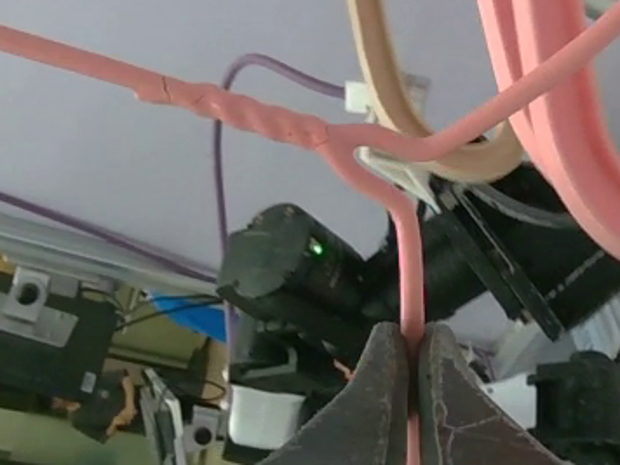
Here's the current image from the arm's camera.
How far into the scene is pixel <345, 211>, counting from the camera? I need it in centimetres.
It's about 86.0 cm away.
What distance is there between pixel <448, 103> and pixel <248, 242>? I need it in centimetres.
I'd say 41.4 cm.
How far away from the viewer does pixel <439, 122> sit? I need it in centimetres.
78.5 cm from the camera.
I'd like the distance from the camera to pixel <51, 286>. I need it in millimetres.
Roughly 927 mm.
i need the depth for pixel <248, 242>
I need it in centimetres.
42.2 cm.
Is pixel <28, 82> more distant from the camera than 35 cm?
yep
